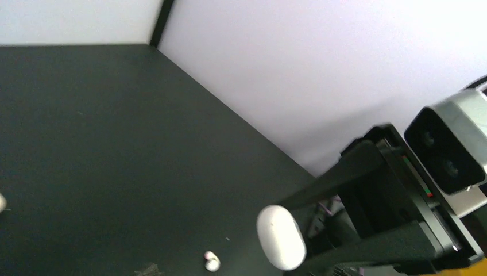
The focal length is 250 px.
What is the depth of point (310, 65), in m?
0.678
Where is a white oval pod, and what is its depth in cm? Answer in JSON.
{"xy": [283, 245], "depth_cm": 15.2}
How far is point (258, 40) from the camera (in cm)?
71.2
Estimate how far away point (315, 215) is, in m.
0.600
